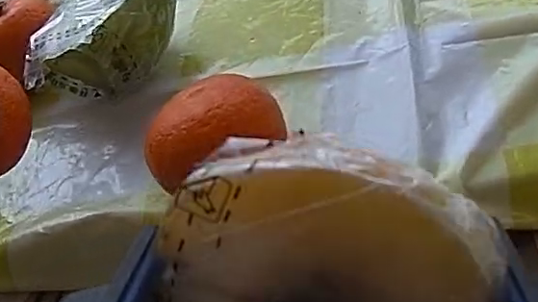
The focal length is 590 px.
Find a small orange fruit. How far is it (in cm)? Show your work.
Location: (220, 108)
Edges: (145, 156), (271, 95)
Apparent size = sqrt((271 - 145)^2 + (156 - 95)^2) = 140 px
Real size: about 4.1 cm
Distance from the camera = focal length * real size / apparent size = 590 * 4.1 / 140 = 17.3 cm
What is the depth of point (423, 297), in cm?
8.9
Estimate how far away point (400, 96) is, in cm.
18.7
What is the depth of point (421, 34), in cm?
20.5
